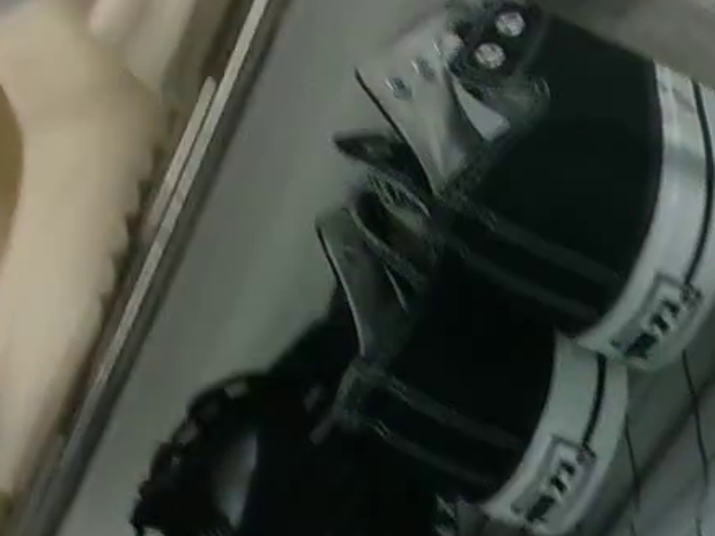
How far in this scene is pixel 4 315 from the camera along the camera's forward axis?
513mm

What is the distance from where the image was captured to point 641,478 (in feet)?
1.913

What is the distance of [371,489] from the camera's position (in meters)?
0.578

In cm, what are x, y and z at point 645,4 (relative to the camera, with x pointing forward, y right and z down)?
(38.5, 7.5, -7.0)

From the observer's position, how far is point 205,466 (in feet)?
1.976

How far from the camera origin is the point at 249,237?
2.589ft

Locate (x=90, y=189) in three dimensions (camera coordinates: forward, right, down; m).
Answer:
(0.492, -0.084, -0.025)

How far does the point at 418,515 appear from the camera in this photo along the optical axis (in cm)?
58.7

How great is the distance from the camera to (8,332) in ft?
1.684

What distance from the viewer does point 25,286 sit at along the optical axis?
50.5 centimetres

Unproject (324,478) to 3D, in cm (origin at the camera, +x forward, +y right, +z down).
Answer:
(57.7, -1.3, 8.2)

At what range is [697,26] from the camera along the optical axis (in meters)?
0.391
